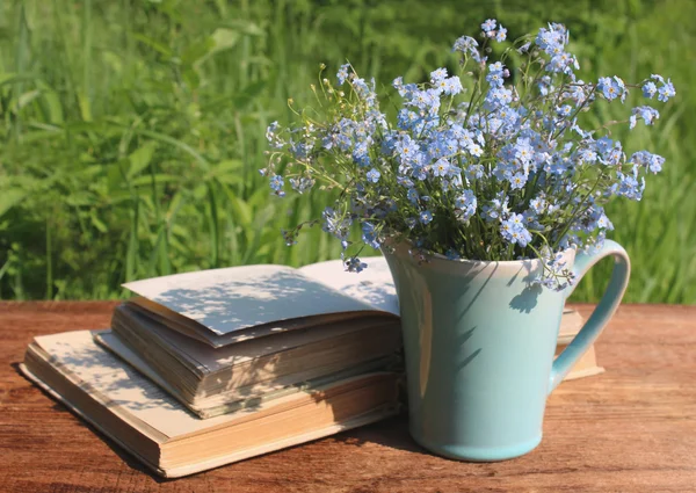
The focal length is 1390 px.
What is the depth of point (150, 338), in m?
0.74
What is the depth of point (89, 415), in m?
0.73
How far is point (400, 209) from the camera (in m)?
0.66
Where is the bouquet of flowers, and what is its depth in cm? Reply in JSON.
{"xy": [470, 156], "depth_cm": 65.2}
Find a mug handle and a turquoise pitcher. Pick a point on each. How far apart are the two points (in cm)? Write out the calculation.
Mug handle: pixel (600, 310), depth ≈ 73.1 cm
Turquoise pitcher: pixel (488, 347), depth ≈ 68.2 cm
Difference in the image plane ≈ 6.5 cm
Depth difference = 73.1 − 68.2 = 4.9 cm
Straight-line distance = √(difference in the image plane² + depth difference²) = √(6.5² + 4.9²) = 8.1 cm
